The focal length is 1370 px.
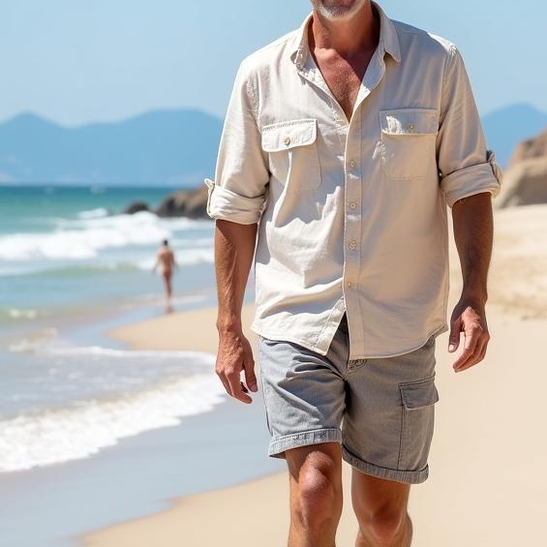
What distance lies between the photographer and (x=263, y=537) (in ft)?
20.5

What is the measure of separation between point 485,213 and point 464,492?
313 centimetres

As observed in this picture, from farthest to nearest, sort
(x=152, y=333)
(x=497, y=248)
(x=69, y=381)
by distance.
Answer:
(x=497, y=248) > (x=152, y=333) > (x=69, y=381)

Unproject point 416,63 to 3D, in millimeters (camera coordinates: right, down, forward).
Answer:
(408, -599, 3891)

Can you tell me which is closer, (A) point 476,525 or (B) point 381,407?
(B) point 381,407

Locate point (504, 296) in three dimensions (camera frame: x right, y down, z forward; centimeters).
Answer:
(290, 29, 1703)

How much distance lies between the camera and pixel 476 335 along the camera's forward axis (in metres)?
3.78

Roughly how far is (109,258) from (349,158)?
116 ft

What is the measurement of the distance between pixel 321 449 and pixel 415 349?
1.32 ft

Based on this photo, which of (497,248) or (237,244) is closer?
(237,244)

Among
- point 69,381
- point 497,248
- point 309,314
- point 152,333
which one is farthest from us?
point 497,248

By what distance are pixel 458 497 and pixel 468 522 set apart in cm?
52

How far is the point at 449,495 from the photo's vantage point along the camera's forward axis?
674 cm

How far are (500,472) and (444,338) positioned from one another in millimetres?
6978

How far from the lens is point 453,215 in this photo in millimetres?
3937

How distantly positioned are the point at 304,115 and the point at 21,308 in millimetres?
17546

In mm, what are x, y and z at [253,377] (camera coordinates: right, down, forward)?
(-59, 303, 4011)

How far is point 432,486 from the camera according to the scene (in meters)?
7.02

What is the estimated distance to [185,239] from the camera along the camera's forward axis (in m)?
52.0

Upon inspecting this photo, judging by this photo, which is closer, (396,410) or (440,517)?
(396,410)

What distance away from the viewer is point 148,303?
2235cm

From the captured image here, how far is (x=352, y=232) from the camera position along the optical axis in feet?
12.4

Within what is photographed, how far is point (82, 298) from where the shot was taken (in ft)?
76.5
